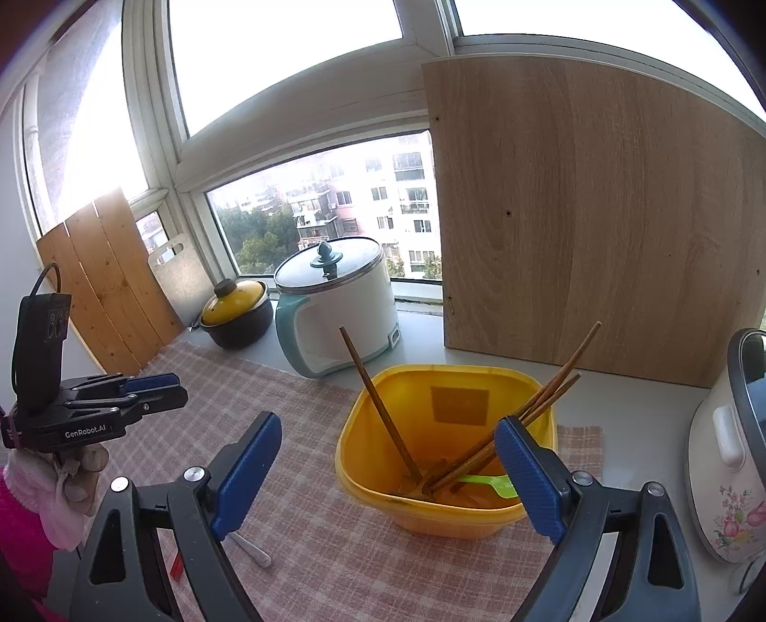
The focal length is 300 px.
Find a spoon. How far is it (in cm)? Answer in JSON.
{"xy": [501, 482], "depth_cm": 18.3}
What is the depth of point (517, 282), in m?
0.349
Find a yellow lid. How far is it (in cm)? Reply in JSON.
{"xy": [235, 296], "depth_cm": 52.7}
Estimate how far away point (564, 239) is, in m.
0.291
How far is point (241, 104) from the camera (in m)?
0.387
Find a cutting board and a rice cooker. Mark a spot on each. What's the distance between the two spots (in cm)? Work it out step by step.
Cutting board: at (597, 191), depth ≈ 24.2 cm
Rice cooker: at (333, 286), depth ≈ 36.7 cm
Offset in the image plane ≈ 32.3 cm
Depth offset = 36.7 - 24.2 = 12.5 cm
Straight-line distance = √(offset in the image plane² + depth offset²) = √(32.3² + 12.5²) = 34.6 cm
